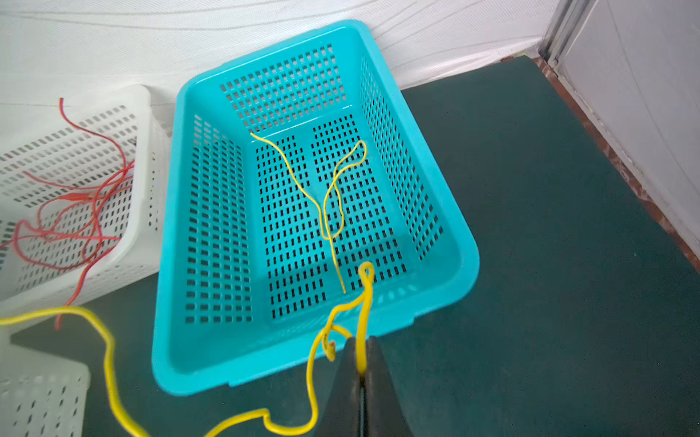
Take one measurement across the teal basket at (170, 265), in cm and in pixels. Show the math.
True size: about 25.9 cm
Edges: (162, 252), (431, 151)
Size in the image = sqrt((431 - 162)^2 + (252 - 151)^2) = 287 px
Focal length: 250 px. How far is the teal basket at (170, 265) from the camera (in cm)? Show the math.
Distance from the camera = focal length * true size / size in the image = 250 * 25.9 / 287 = 22.6 cm
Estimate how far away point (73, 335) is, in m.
0.32
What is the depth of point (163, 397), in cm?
27.3
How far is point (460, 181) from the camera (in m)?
0.32
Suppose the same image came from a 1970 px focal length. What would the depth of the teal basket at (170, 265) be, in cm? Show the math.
Distance from the camera = focal length * true size / size in the image = 1970 * 25.9 / 287 = 177.8 cm
